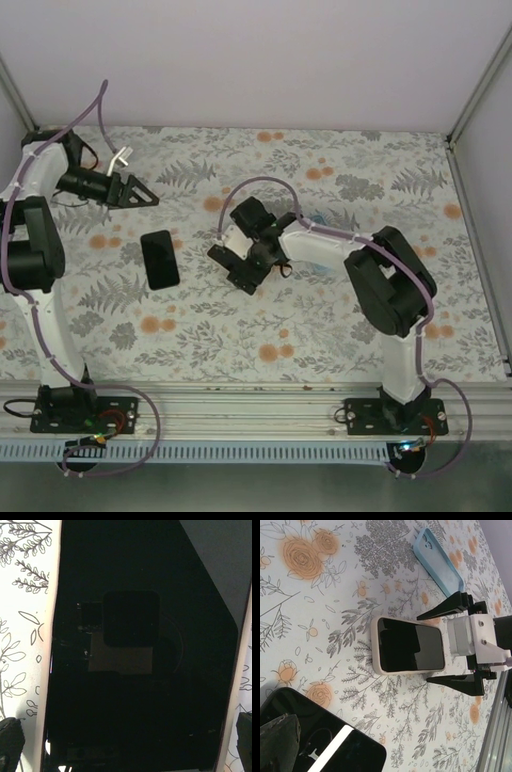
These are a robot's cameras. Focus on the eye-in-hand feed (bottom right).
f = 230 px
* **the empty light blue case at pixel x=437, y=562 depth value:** 439 millimetres
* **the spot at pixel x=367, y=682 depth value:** 271 millimetres
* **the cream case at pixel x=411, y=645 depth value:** 324 millimetres
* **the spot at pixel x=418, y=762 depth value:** 308 millimetres
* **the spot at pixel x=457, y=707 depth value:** 401 millimetres
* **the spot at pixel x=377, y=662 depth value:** 278 millimetres
